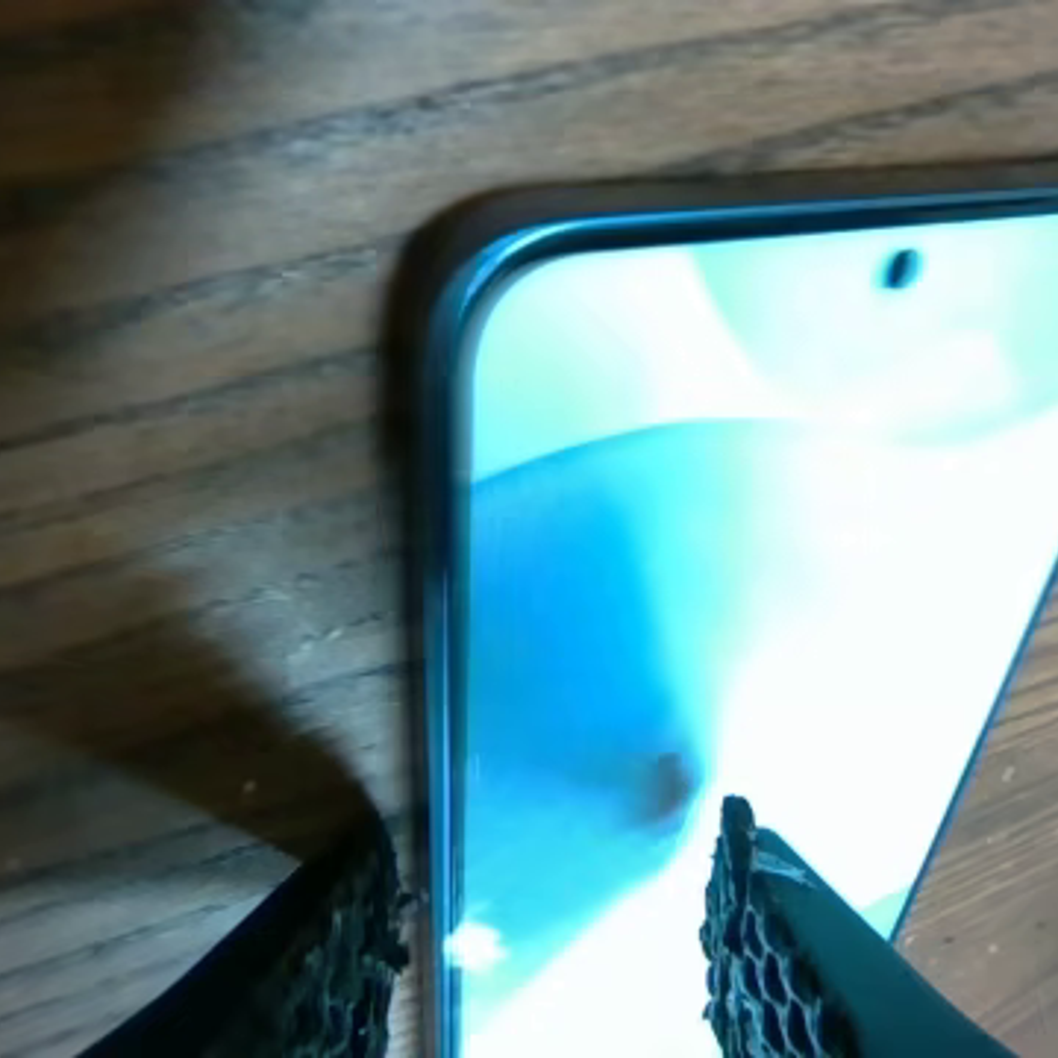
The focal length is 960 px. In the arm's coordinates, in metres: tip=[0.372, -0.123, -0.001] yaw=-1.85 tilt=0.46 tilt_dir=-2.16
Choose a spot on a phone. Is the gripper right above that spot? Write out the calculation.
Phone: pixel (783, 377)
Going straight down, the gripper lands at: (547, 849)
Offset right in the image: about 0.019 m
Offset up in the image: about 0.049 m
Image right, in the arm's axes = (cos(yaw), sin(yaw)) = (cos(-1.85), sin(-1.85)) = (-0.276, -0.961)
Image up, in the arm's axes = (-sin(yaw), cos(yaw)) = (0.961, -0.276)
Move = offset right * image right + offset up * image up = 0.019 * (-0.276, -0.961) + 0.049 * (0.961, -0.276) = (0.042, -0.032) m
Goal = tip + move = (0.372, -0.123) + (0.042, -0.032) = (0.414, -0.155) m
Length of the move = sqrt(0.042^2 + (-0.032)^2) = 0.053 m
Lined up (within 0.02 m)? 0.053 >= 0.02, so no
